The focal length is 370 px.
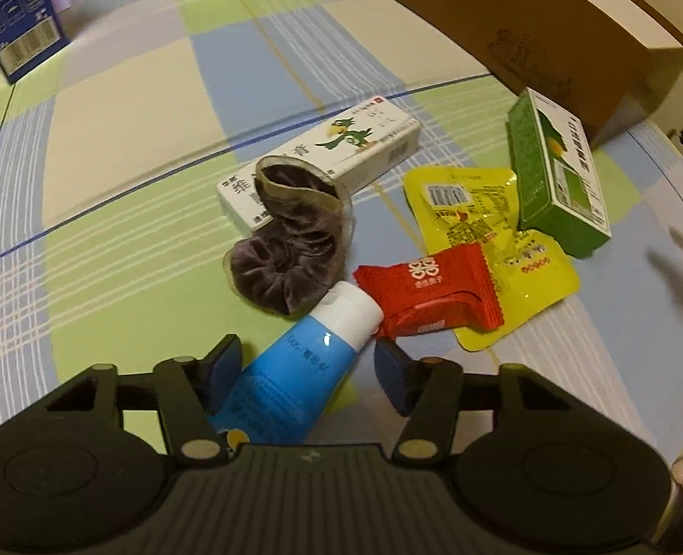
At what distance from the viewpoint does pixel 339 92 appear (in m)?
0.260

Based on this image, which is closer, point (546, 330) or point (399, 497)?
point (399, 497)

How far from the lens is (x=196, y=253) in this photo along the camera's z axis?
0.198 meters

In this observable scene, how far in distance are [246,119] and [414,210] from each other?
0.441 ft

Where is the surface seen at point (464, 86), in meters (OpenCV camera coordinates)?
(0.109, -0.162, 0.279)

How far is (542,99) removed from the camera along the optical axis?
227 millimetres

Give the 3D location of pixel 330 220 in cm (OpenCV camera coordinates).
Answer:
(-0.5, -2.4, 15.6)

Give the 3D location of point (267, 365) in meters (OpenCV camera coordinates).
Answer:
(-0.029, 0.036, 0.145)

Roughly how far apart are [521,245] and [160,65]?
324 millimetres

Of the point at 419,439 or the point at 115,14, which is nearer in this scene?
the point at 419,439

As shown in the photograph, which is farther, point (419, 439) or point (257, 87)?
point (257, 87)

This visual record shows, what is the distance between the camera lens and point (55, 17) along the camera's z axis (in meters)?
0.248

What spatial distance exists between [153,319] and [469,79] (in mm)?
312

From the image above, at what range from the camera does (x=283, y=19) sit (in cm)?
30.7

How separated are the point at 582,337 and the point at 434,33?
1.042ft

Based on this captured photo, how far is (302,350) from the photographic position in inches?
5.83

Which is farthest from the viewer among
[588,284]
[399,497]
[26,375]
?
[588,284]

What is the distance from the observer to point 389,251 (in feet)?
0.679

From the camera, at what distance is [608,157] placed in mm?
262

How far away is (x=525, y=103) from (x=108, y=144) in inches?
12.31

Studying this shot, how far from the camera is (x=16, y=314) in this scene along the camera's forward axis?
16.9 centimetres

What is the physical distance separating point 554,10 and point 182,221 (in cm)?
31.1

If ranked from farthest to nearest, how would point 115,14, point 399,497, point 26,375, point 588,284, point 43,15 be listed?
point 115,14, point 43,15, point 588,284, point 26,375, point 399,497
